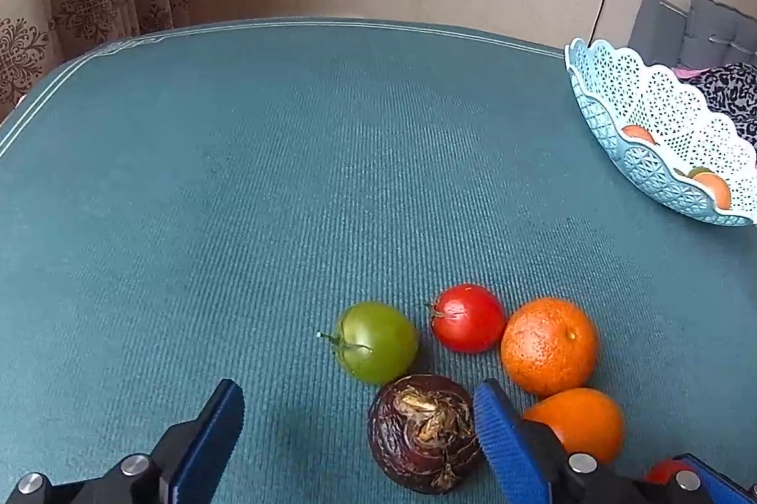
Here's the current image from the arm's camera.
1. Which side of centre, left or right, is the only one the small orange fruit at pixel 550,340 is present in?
right
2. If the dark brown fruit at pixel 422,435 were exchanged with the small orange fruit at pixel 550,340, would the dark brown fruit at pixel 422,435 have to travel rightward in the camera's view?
yes
